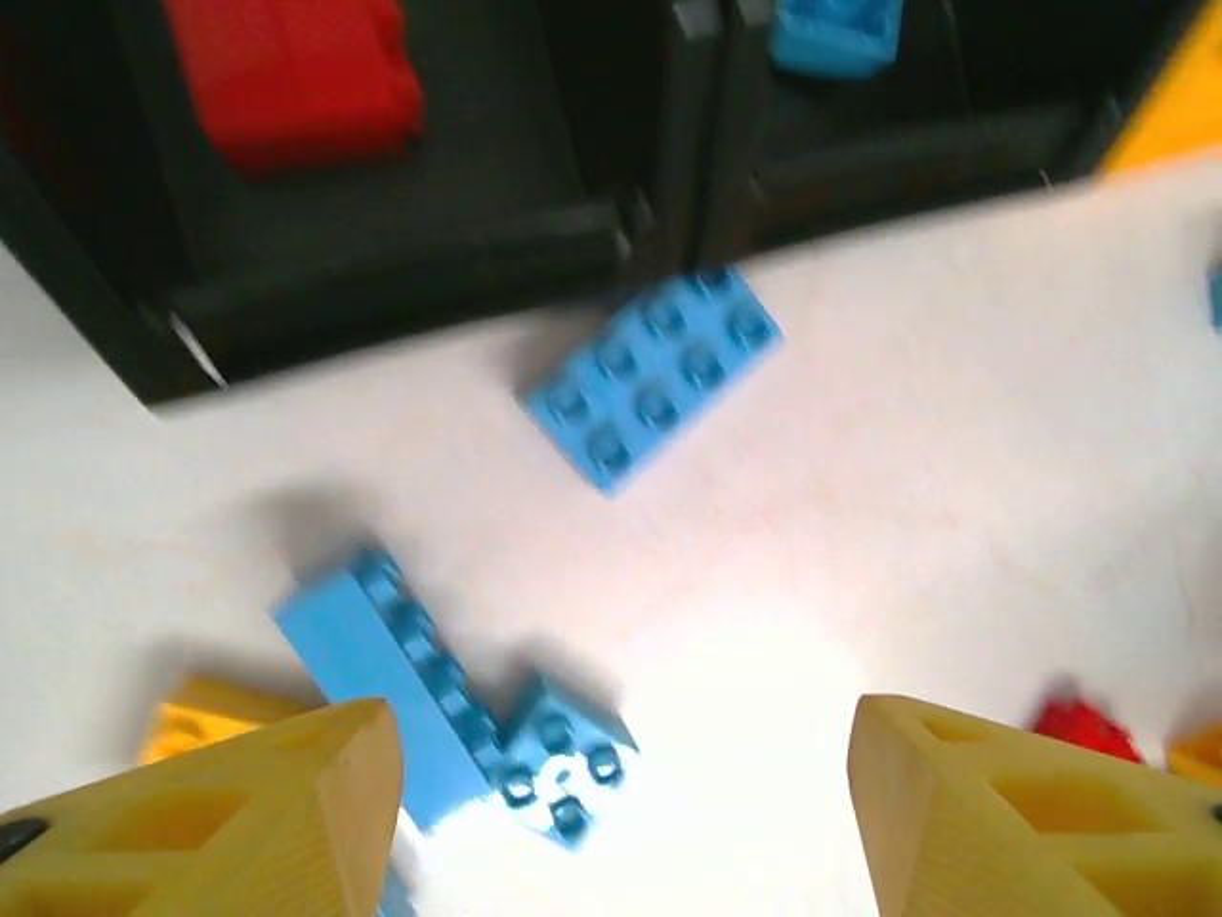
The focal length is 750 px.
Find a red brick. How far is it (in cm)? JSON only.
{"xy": [287, 77], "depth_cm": 15.2}
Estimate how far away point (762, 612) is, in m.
0.22
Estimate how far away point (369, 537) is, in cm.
19.5
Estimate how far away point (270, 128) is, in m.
0.15
